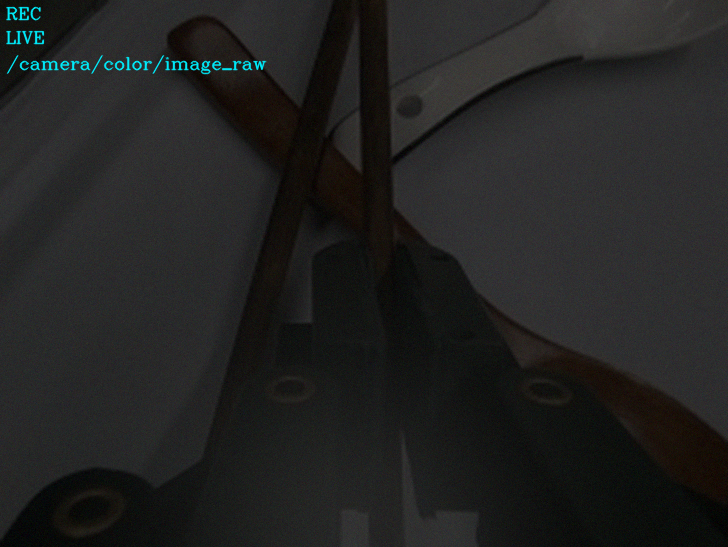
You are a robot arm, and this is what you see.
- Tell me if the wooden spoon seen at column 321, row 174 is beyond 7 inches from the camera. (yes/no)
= No
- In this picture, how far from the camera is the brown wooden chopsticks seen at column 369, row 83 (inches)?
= 4.6
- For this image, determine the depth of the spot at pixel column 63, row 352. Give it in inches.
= 4.7
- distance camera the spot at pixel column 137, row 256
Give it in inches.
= 5.1
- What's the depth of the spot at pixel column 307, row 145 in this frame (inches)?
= 5.5
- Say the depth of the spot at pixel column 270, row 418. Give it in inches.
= 2.5
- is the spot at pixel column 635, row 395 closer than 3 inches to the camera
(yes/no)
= No
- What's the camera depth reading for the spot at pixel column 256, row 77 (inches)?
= 5.8
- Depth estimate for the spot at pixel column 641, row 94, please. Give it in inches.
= 6.7
